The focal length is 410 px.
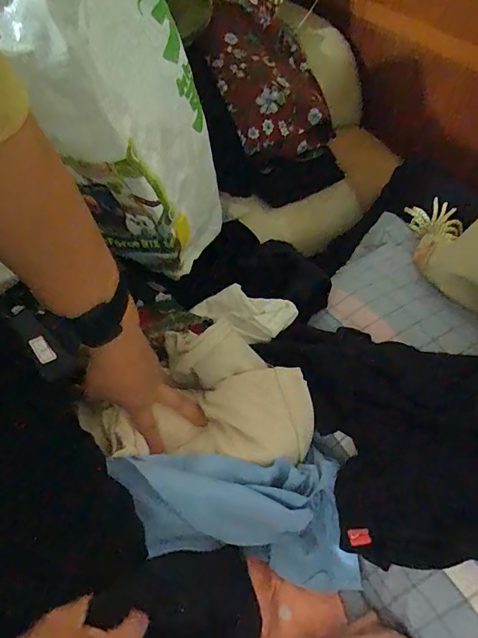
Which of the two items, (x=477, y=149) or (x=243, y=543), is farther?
(x=477, y=149)

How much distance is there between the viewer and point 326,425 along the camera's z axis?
45.5 centimetres

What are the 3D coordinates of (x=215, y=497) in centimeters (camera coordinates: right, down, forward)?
(-2.3, 17.6, 40.9)

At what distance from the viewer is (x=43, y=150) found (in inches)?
10.97

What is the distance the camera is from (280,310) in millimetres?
511

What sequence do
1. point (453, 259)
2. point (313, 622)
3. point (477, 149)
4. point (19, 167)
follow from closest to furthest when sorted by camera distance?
1. point (19, 167)
2. point (313, 622)
3. point (453, 259)
4. point (477, 149)

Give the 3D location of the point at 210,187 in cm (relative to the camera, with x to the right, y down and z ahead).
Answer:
(-4.0, -18.7, 58.4)

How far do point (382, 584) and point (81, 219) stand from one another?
43.8 cm

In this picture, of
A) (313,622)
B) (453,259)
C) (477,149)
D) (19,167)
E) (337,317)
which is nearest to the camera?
(19,167)

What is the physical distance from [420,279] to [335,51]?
52.2 cm

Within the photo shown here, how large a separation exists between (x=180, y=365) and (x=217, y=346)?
5.5 cm

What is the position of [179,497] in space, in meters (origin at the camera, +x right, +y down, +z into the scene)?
(-0.057, 0.170, 0.395)

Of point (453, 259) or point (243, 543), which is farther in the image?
point (453, 259)

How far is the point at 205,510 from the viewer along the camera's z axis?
1.338 ft

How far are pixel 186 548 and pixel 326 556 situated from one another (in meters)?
0.152

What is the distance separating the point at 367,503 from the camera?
0.420 metres

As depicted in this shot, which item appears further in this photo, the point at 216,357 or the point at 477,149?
the point at 477,149

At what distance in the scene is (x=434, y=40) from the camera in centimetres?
56.5

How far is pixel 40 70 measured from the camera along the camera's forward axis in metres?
0.350

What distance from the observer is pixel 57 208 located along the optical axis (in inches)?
11.97

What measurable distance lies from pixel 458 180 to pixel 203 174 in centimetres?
57.0

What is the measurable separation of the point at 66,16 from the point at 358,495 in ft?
1.691

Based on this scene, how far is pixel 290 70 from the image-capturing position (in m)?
0.662
